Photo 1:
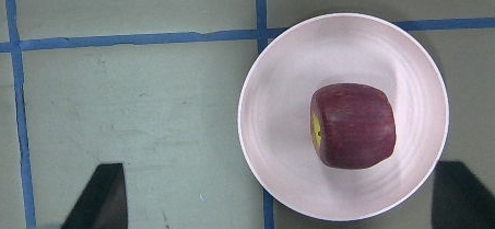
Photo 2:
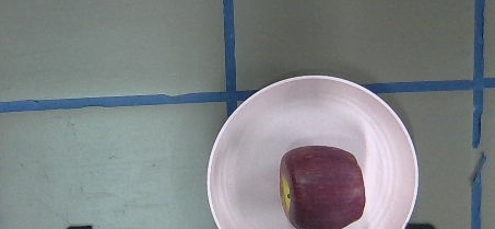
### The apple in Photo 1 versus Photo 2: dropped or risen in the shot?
Risen.

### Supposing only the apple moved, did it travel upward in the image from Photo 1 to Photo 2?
No.

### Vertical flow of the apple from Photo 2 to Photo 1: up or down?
Up.

